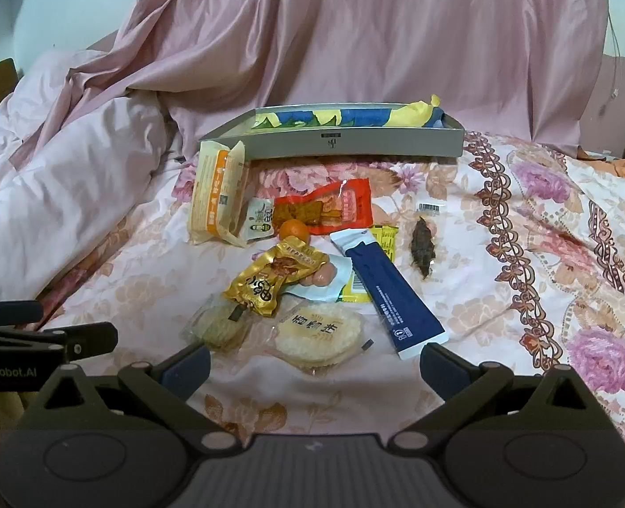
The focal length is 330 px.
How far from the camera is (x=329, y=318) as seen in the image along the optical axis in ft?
0.859

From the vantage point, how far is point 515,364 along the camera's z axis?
8.40 inches

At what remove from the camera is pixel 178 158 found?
1.855 feet

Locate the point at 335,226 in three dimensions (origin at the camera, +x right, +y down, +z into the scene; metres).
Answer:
(0.027, -0.032, 0.378)

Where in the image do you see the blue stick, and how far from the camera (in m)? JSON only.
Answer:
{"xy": [394, 299], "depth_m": 0.277}

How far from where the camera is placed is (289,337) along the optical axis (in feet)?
0.827

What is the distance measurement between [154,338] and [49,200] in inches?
9.14

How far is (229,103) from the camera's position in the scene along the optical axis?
1.891 feet

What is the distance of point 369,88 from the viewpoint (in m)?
0.609

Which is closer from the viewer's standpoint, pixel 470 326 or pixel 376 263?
pixel 470 326

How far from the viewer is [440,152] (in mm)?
362

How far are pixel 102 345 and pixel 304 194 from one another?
32.3 centimetres

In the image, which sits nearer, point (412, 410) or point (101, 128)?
point (412, 410)

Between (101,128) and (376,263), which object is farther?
(101,128)

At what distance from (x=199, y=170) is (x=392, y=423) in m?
0.335

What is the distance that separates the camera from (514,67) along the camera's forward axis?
544mm

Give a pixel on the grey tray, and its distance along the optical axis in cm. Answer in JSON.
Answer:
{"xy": [334, 145], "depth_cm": 37.8}

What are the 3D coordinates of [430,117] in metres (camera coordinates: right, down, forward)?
(0.200, -0.235, 0.500)

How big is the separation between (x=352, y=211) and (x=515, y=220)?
8.48 inches

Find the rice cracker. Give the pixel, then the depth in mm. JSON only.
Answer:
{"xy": [318, 334], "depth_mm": 244}
